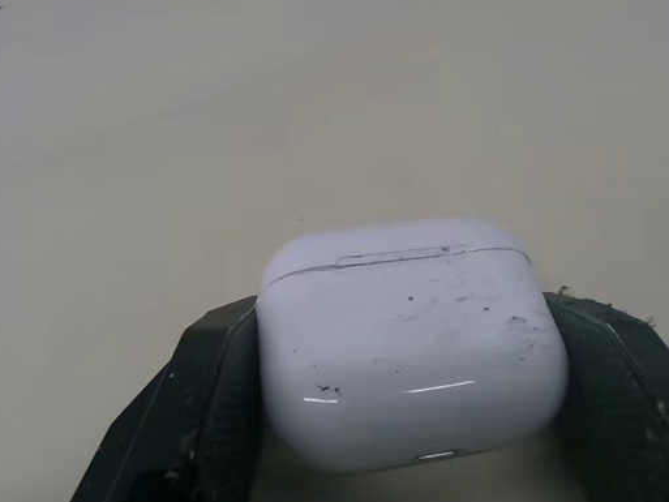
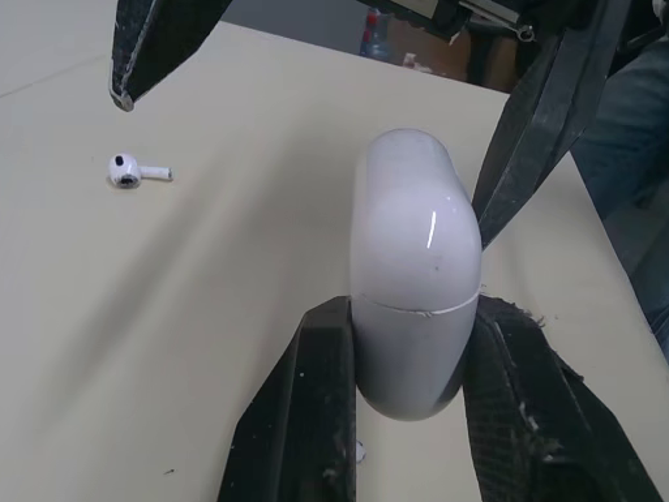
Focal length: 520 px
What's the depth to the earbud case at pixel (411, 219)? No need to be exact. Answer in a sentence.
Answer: From the viewpoint of this photo, the earbud case at pixel (411, 219) is 7 centimeters away.
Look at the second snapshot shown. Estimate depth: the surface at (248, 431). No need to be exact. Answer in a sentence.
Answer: The distance between the lens and the surface at (248, 431) is 7 centimeters.
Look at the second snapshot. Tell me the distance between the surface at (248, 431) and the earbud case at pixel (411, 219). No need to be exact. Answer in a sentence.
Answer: The real-world distance between the surface at (248, 431) and the earbud case at pixel (411, 219) is approximately 4 centimeters.
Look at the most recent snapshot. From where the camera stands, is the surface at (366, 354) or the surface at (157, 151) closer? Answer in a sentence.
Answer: Between the surface at (366, 354) and the surface at (157, 151), the lens is nearest to the surface at (366, 354).
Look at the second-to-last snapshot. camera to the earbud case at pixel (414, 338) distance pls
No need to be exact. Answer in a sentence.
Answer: The earbud case at pixel (414, 338) sits 7 centimeters from the camera.
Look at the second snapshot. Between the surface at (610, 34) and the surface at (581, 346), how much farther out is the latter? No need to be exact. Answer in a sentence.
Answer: Along the optical axis, the surface at (581, 346) is offset behind the surface at (610, 34) by 10 centimeters.
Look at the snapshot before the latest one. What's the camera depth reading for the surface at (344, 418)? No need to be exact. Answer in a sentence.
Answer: The image puts the surface at (344, 418) at a depth of 7 centimeters.
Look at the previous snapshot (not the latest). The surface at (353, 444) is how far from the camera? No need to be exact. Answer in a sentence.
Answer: Measured from the camera, the surface at (353, 444) is 7 centimeters away.
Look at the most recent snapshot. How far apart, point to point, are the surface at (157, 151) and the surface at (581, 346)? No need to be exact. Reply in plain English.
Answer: Straight-line distance, the surface at (157, 151) to the surface at (581, 346): 23 centimeters.
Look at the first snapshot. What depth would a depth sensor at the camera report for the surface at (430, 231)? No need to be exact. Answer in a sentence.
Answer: The estimated depth of the surface at (430, 231) from the camera is 9 centimeters.
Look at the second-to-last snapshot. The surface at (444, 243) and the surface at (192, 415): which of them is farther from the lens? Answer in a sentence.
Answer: Measured from the camera, the farther of the surface at (444, 243) and the surface at (192, 415) is the surface at (444, 243).
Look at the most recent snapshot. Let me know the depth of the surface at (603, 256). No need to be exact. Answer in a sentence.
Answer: The distance between the lens and the surface at (603, 256) is 28 centimeters.
